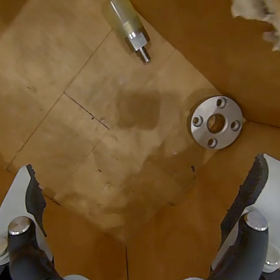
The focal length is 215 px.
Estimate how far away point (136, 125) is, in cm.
24.4
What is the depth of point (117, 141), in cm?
24.7
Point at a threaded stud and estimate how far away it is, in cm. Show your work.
Pixel: (129, 28)
Edge pixels: (121, 36), (142, 23)
Size in the image = sqrt((142 - 121)^2 + (36 - 23)^2) = 25 px
True size ≈ 2.3 cm
Depth = focal length * true size / size in the image = 215 * 2.3 / 25 = 19.8 cm
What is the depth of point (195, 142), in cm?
25.6
